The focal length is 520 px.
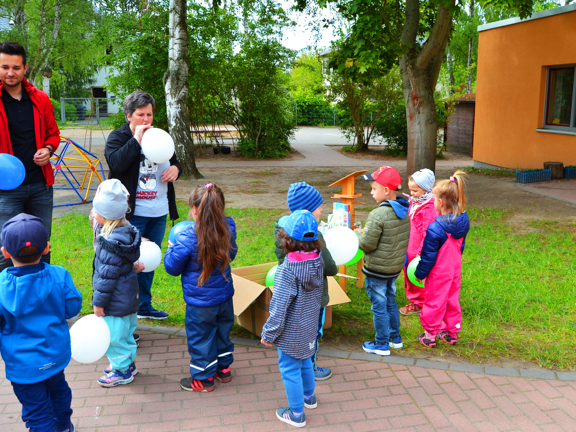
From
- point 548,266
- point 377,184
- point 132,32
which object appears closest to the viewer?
point 377,184

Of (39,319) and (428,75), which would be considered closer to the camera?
(39,319)

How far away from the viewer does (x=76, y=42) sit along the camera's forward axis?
27492mm

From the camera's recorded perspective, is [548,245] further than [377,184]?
Yes

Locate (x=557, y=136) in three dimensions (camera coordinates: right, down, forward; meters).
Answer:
(6.83, -2.01, 13.24)

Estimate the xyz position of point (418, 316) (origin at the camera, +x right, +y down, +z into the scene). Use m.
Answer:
(1.21, 0.93, 4.84)

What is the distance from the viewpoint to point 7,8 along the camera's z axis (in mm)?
23645

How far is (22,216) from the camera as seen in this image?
8.71 ft

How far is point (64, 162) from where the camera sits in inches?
639

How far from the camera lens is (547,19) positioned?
13.2 m

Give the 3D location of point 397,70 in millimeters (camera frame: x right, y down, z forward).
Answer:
(4228, -5642, 20274)

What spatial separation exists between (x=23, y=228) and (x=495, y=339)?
11.9 feet

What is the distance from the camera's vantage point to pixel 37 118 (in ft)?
13.8

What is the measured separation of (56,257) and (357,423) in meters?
4.72

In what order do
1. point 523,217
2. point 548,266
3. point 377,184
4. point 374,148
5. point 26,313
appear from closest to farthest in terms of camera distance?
point 26,313 → point 377,184 → point 548,266 → point 523,217 → point 374,148

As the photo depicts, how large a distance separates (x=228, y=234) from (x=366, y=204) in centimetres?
682

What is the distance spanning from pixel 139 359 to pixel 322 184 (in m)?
8.94

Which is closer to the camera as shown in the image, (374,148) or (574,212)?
(574,212)

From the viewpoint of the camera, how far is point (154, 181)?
13.9ft

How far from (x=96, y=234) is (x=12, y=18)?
27609 millimetres

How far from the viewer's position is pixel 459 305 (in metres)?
4.21

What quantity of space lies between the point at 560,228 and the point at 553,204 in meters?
1.78

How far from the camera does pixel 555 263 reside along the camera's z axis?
623 cm
